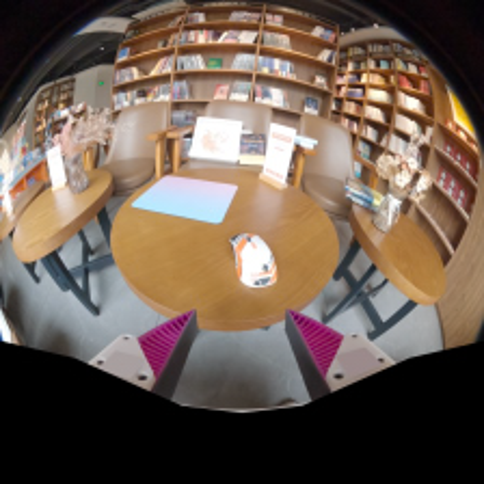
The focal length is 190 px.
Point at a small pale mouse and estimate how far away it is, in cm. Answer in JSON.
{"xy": [256, 266], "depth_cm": 30.6}
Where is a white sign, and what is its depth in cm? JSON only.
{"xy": [277, 154], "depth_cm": 57.3}
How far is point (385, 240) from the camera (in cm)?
49.1
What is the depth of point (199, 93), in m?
1.673
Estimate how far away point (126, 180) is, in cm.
76.9
